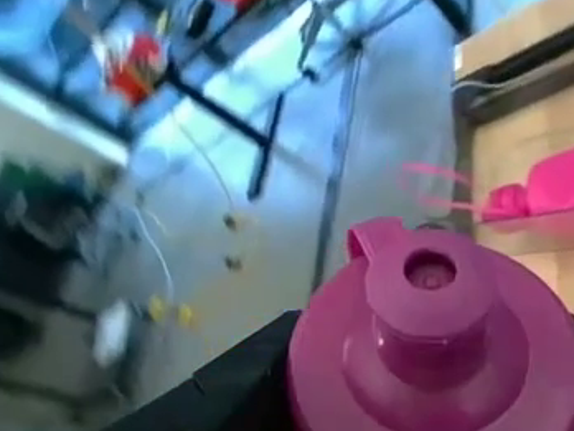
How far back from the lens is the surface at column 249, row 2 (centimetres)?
About 210.3 centimetres
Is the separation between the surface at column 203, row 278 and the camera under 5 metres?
Yep
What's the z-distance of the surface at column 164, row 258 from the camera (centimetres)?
About 366.1 centimetres
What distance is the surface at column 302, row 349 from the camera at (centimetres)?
About 8.5 centimetres
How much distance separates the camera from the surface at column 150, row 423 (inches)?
About 2.5 inches
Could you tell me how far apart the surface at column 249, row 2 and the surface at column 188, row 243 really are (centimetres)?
About 175.3 centimetres
